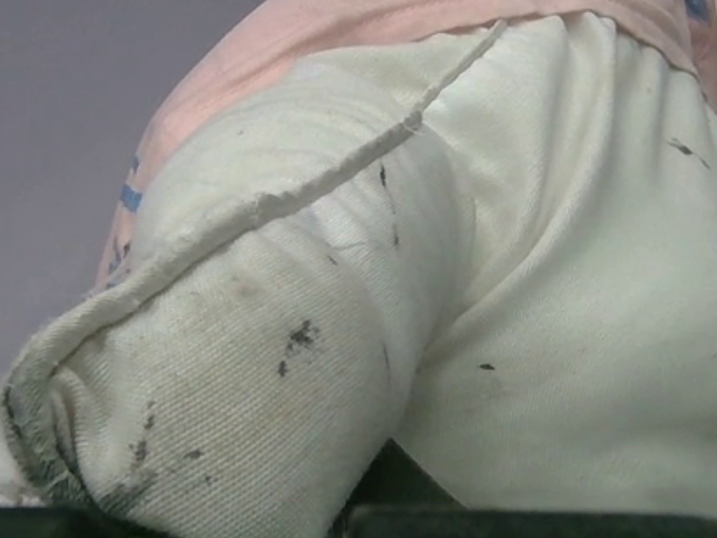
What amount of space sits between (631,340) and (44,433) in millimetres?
128

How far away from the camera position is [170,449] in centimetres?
6.7

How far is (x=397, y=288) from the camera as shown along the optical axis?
97 millimetres

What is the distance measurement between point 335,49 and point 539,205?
0.198ft

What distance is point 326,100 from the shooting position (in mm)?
132

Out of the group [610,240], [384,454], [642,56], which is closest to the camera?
[384,454]

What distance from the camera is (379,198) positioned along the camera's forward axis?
107 millimetres

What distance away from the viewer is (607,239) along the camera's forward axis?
167 millimetres

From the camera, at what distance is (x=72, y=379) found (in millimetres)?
72

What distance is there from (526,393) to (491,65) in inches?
3.20

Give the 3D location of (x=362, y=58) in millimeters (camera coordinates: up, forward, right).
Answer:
(49, 164, 1)

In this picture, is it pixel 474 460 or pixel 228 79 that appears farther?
pixel 228 79

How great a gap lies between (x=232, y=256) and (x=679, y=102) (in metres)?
0.185

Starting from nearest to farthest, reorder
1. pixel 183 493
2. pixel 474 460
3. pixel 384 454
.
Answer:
pixel 183 493, pixel 384 454, pixel 474 460

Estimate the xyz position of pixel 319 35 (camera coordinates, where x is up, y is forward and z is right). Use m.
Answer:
(0.059, 0.175, -0.010)

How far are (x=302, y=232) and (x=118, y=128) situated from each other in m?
0.696

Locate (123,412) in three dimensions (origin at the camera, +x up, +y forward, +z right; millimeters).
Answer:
(-15, 69, -24)

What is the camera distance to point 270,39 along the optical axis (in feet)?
0.577

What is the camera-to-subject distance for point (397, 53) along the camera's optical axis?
16.8 cm

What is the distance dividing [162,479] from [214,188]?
0.047 m

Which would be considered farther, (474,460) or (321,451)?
(474,460)

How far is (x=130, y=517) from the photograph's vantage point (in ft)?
0.212
